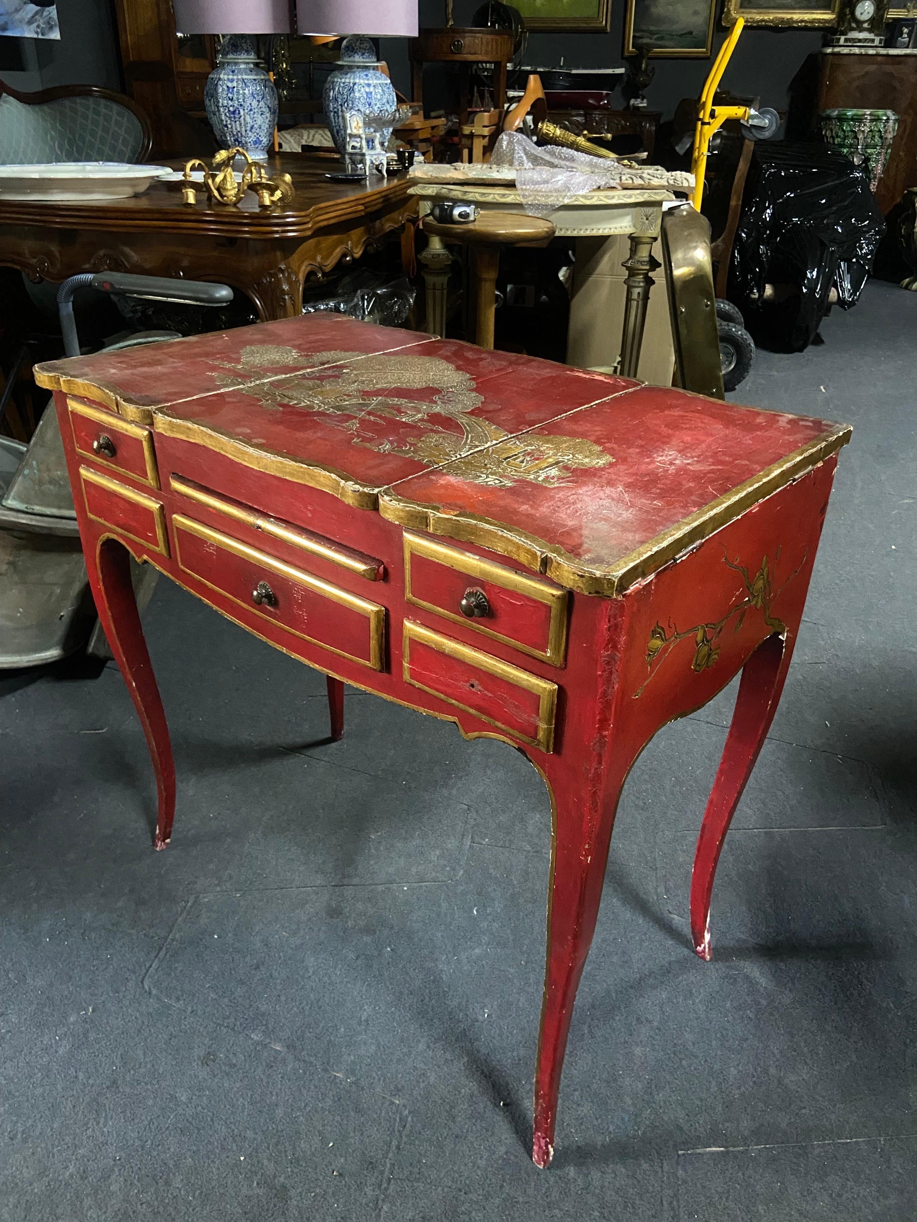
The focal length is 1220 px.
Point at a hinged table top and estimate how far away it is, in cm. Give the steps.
Pixel: (464, 436)
Opposite edges: (35, 369), (836, 449)
Size in the image = sqrt((836 - 35)^2 + (449 - 369)^2) = 805 px
True size ≈ 87.0 cm
Distance = focal length * true size / size in the image = 1220 * 87.0 / 805 = 131.9 cm
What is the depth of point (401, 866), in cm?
178.0
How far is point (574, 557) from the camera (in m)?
1.109
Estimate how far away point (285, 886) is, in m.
1.747
